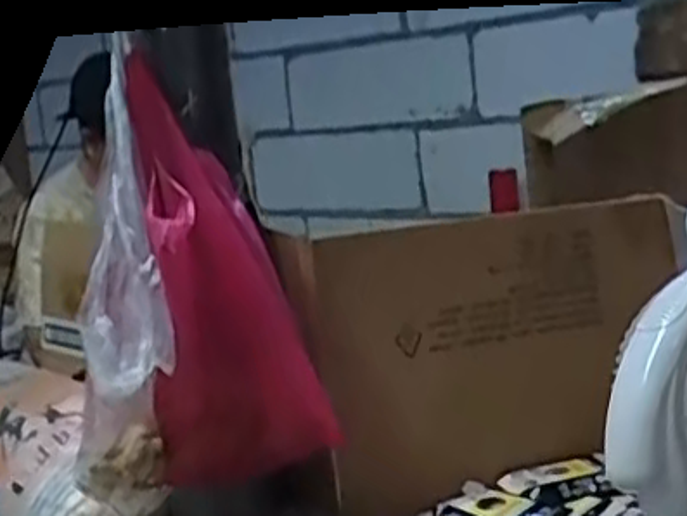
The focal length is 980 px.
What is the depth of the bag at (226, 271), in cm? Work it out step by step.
Endpoints: (139, 51), (210, 481)
Physical size ≈ 33.5 cm
Size in the image = √((210 - 139)² + (481 - 51)²) = 436 px
Depth = focal length × physical size / size in the image = 980 × 33.5 / 436 = 75.3 cm
